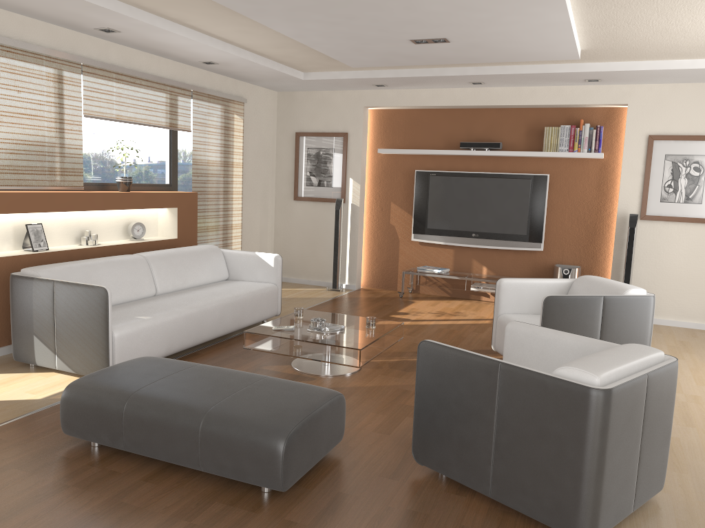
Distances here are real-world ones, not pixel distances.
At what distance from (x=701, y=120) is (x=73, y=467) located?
6341mm

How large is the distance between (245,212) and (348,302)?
5.79 feet

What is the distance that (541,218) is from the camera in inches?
277

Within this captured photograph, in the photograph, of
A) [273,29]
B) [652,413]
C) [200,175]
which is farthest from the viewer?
[200,175]

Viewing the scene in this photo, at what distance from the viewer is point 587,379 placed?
234cm

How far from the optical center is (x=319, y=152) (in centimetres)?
786

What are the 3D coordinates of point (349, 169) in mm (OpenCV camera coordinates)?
(-39, -1198, 7728)

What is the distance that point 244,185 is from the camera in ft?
24.6

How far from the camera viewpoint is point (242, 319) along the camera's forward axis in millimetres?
5311

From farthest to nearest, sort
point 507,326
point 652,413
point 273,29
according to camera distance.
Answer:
point 273,29 > point 507,326 > point 652,413

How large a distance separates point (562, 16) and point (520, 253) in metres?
3.63

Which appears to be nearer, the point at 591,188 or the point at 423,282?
the point at 591,188

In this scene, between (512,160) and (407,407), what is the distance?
4269 mm

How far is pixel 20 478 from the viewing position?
8.98 ft

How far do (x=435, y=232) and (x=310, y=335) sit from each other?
11.9 feet

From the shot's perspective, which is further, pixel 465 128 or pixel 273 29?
pixel 465 128

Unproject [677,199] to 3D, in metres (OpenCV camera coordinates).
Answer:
(3.37, -0.67, 6.33)

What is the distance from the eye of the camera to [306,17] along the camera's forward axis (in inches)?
169

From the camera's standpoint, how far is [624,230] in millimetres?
6563

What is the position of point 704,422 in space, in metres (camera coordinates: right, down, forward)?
(2.17, 0.98, 3.76)

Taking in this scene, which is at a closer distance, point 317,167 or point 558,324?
point 558,324

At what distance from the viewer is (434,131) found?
7.50 metres

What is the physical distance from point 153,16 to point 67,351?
8.48ft
